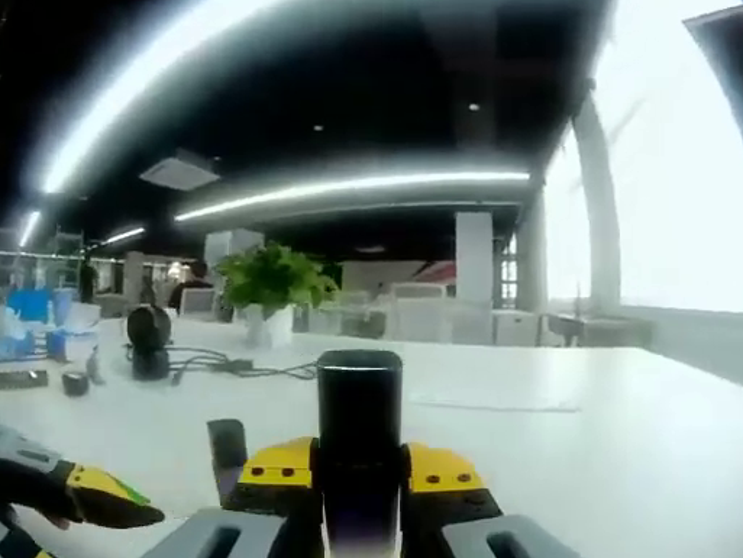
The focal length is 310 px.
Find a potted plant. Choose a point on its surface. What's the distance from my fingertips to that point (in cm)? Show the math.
Where the fingertips would meet: pixel (398, 418), depth ≈ 12.8 cm
Potted plant: pixel (274, 279), depth ≈ 79.3 cm
Ahead = object depth - fingertip depth = 79.3 - 12.8 = 66.5 cm
Right of the fingertips ≈ -27.7 cm
Down from the fingertips ≈ -9.5 cm
Distance = √(ahead² + right² + down²) = √(66.5² + (-27.7)² + (-9.5)²) = 72.7 cm
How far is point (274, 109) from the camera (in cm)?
230.9
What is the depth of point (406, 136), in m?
2.87
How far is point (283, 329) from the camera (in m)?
0.86
